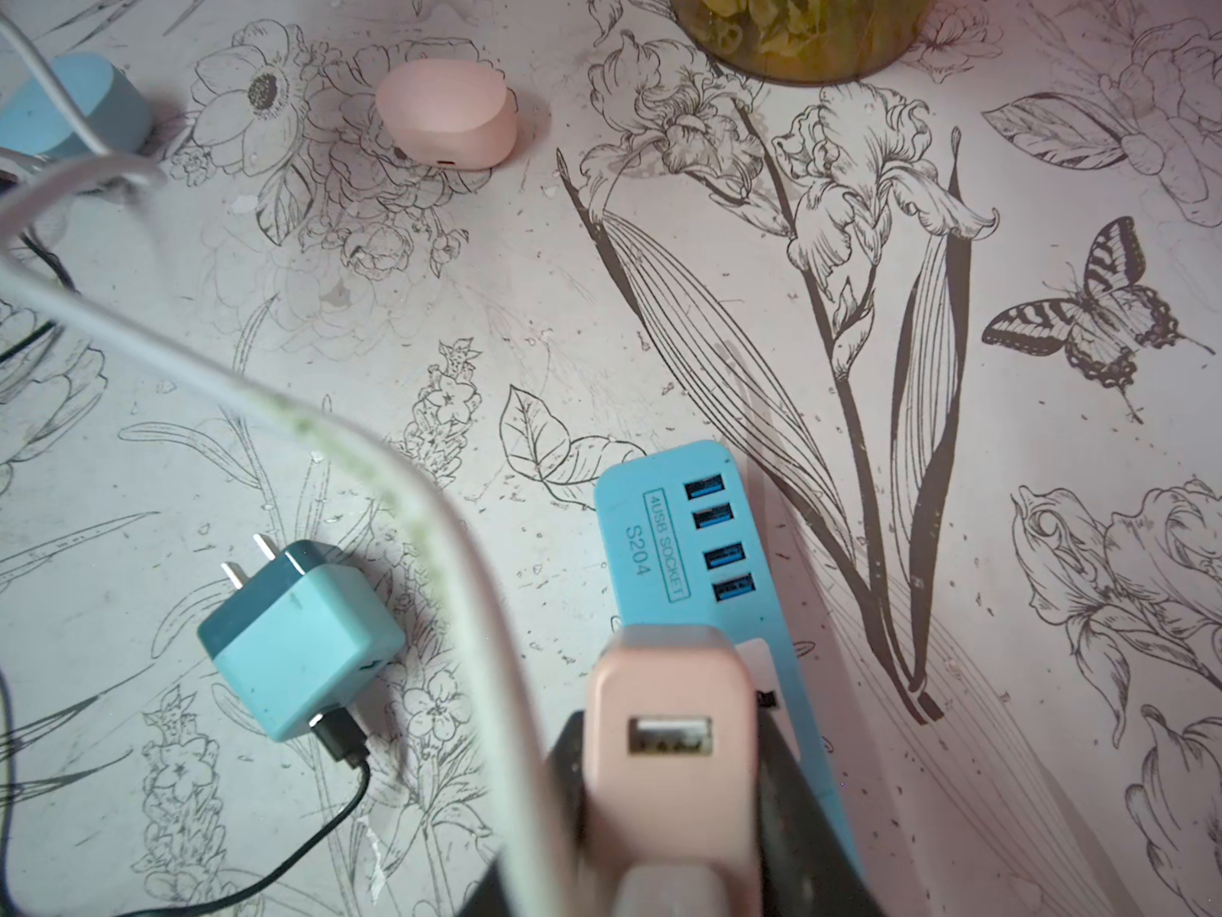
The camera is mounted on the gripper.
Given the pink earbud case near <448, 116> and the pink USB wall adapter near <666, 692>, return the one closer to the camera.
The pink USB wall adapter

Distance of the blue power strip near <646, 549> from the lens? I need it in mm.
164 mm

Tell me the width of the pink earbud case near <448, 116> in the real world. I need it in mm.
61 mm

